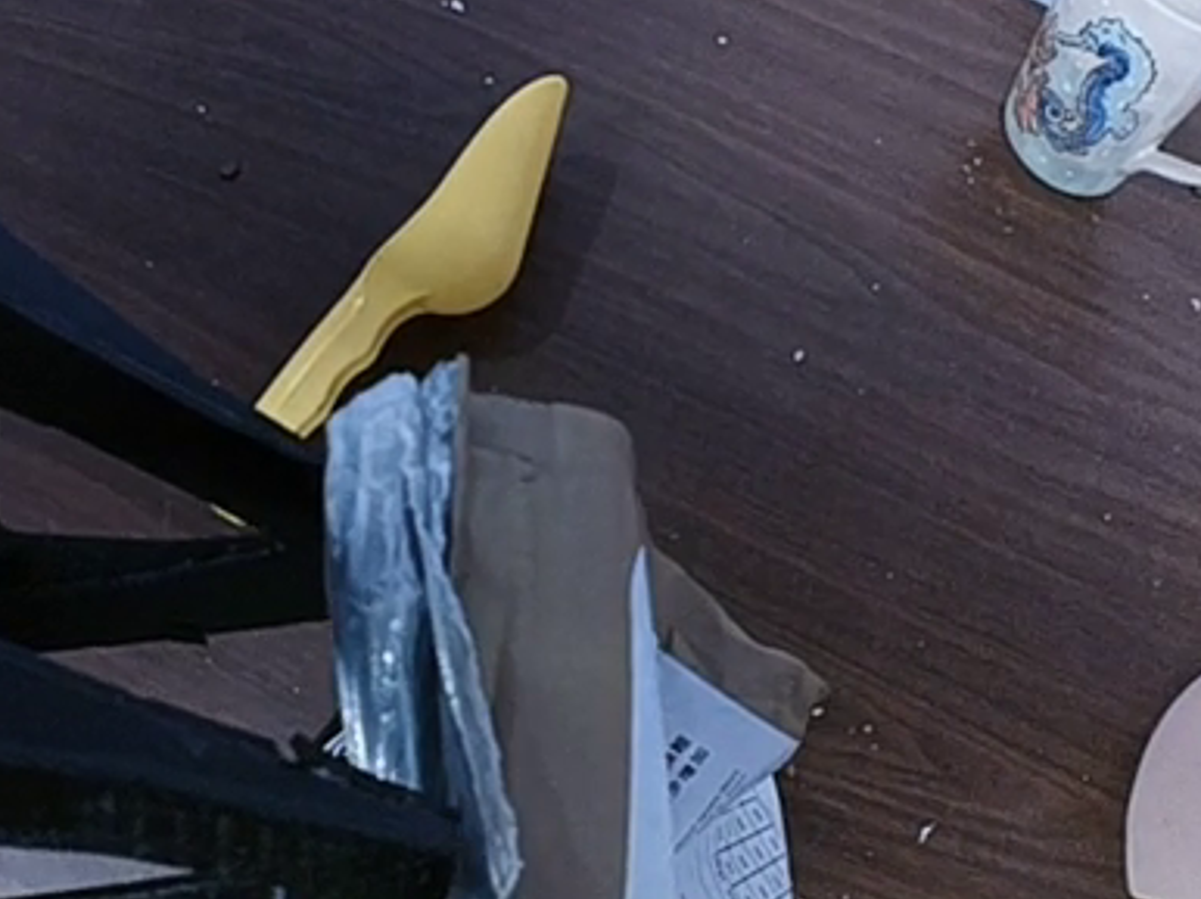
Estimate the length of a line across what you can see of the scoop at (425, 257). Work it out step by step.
Actual size ≈ 4.7 cm
Edges: (395, 231), (483, 306)
Apparent size = √((483 − 395)² + (306 − 231)²) = 116 px
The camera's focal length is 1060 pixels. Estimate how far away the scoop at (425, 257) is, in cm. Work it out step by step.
Distance from the camera = focal length × actual size ÷ apparent size = 1060 × 4.7 ÷ 116 = 42.9 cm
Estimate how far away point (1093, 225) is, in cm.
46.7
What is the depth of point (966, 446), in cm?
42.3
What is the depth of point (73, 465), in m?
0.43
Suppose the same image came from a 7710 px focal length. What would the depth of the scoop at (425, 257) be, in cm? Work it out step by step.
Distance from the camera = focal length × actual size ÷ apparent size = 7710 × 4.7 ÷ 116 = 312.4 cm
